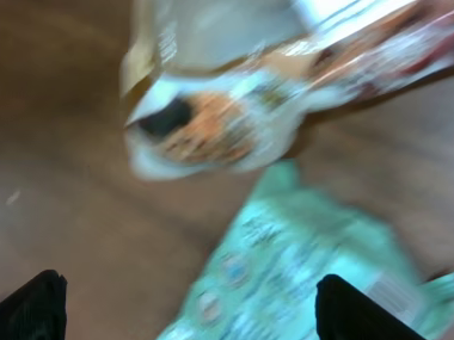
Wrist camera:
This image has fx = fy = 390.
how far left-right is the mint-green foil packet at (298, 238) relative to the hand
3.4 centimeters to the right

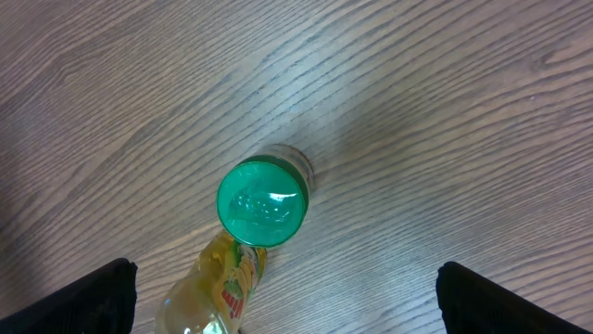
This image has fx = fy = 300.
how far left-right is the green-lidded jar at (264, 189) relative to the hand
2.1 centimeters to the left

